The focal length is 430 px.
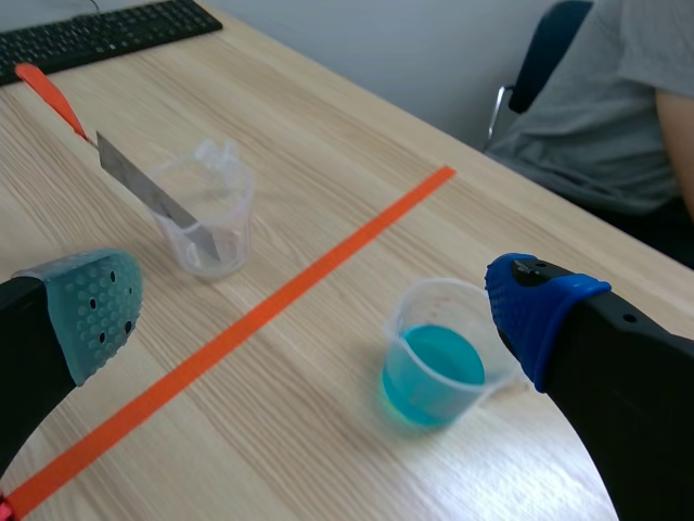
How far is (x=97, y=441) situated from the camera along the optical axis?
0.306 meters

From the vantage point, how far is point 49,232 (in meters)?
0.418

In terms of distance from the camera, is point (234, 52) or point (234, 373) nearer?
point (234, 373)

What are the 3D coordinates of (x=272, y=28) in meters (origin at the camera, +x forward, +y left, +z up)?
(0.865, 0.166, 0.471)

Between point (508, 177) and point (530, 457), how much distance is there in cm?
35.3

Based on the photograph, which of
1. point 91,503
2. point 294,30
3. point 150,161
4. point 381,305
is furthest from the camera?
point 294,30

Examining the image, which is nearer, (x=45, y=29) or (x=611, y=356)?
(x=611, y=356)

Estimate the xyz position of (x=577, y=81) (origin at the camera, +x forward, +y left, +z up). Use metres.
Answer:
(0.712, -0.380, 0.298)

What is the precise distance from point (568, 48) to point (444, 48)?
27.9 cm

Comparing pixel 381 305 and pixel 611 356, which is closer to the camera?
pixel 611 356

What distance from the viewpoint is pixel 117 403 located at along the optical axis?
1.063 ft

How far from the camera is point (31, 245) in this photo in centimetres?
40.6

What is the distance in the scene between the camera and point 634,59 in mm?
568

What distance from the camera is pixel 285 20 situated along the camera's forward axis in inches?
33.66

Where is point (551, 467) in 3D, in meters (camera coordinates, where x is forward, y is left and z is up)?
(0.329, -0.156, -0.164)

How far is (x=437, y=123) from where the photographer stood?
107.5 cm

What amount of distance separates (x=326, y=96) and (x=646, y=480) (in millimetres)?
638

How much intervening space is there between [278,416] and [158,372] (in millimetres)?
104

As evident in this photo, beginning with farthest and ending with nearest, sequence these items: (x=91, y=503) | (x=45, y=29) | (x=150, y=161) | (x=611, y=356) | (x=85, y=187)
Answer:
(x=45, y=29) > (x=150, y=161) > (x=85, y=187) > (x=91, y=503) > (x=611, y=356)

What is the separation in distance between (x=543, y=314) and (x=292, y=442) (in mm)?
277

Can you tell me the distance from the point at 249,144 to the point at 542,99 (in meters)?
0.573

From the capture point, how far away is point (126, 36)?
65.3 centimetres

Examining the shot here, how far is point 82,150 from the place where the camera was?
1.642ft
